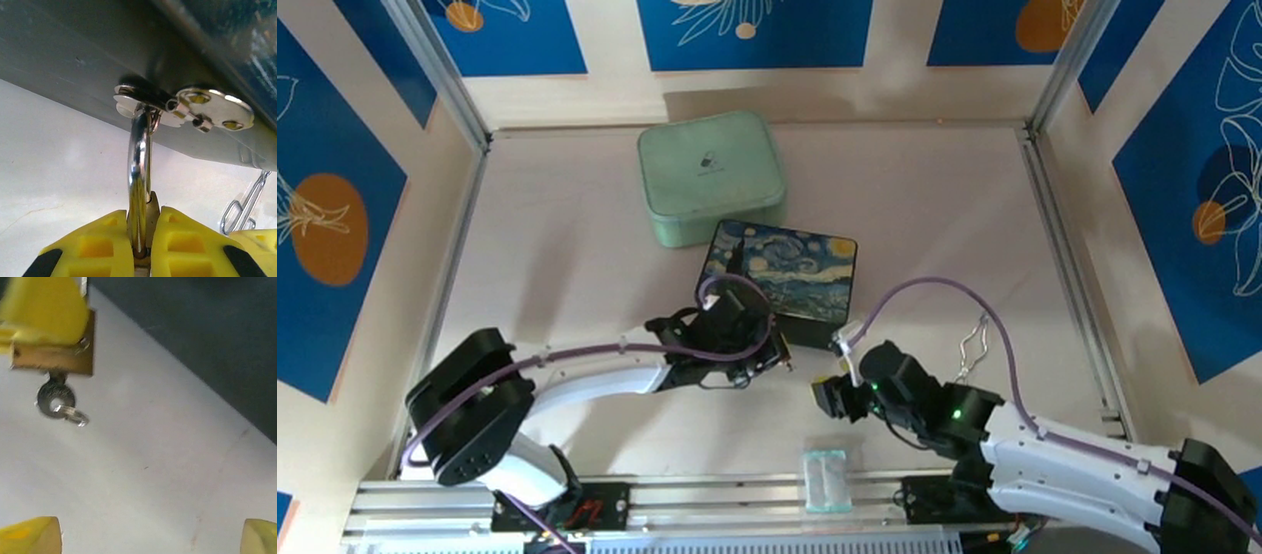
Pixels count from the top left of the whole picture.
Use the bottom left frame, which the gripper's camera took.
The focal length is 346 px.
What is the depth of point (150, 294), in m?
0.161
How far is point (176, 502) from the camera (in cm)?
16.4
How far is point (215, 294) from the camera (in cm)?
12.0
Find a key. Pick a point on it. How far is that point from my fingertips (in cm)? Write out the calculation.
Where the fingertips would meet: at (151, 535), depth ≈ 9.4 cm
Key: at (55, 399), depth ≈ 12.6 cm
Ahead = object depth - fingertip depth = 12.6 - 9.4 = 3.2 cm
Right of the fingertips ≈ -3.5 cm
Down from the fingertips ≈ -3.8 cm
Total distance = √(ahead² + right² + down²) = √(3.2² + (-3.5)² + (-3.8)²) = 6.1 cm
